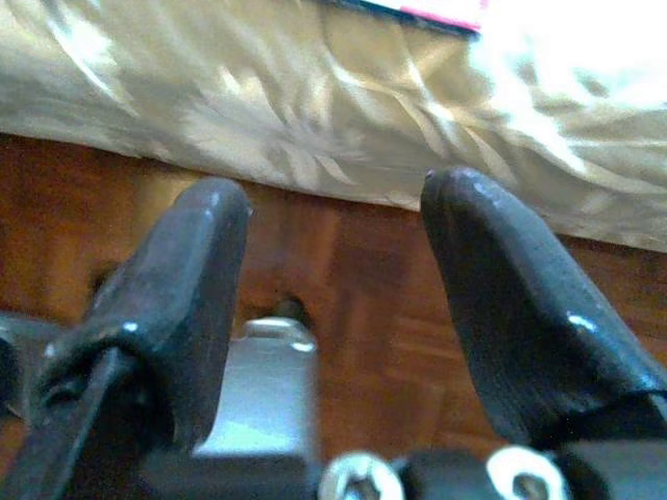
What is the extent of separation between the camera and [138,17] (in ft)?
0.840

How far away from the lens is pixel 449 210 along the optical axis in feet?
0.273

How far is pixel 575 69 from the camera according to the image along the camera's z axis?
0.266 m

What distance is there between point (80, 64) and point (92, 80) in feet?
0.060

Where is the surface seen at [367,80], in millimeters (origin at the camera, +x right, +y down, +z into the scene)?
(24, -109, 274)

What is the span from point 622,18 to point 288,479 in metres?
0.326

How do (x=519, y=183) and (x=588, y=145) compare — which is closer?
(x=588, y=145)

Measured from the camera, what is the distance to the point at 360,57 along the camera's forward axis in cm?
26.4

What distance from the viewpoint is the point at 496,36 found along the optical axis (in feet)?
0.847

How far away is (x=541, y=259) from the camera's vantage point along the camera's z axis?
6.2 centimetres

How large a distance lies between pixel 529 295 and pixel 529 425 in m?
0.021

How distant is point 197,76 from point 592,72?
26.2cm

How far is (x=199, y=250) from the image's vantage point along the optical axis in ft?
0.210

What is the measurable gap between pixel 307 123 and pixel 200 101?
83 mm

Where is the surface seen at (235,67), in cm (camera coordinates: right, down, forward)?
(-6.4, -11.9, 27.5)

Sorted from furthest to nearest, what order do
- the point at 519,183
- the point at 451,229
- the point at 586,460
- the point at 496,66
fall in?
1. the point at 519,183
2. the point at 496,66
3. the point at 451,229
4. the point at 586,460

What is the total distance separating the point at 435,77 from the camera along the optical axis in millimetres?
271

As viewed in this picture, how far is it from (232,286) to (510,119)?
270 mm

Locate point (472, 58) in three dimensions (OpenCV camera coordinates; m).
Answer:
(0.090, -0.119, 0.264)

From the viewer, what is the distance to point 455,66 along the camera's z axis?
0.266 meters

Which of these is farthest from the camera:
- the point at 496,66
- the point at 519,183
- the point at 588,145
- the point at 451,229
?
the point at 519,183

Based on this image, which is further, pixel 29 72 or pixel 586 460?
pixel 29 72

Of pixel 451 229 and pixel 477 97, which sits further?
pixel 477 97
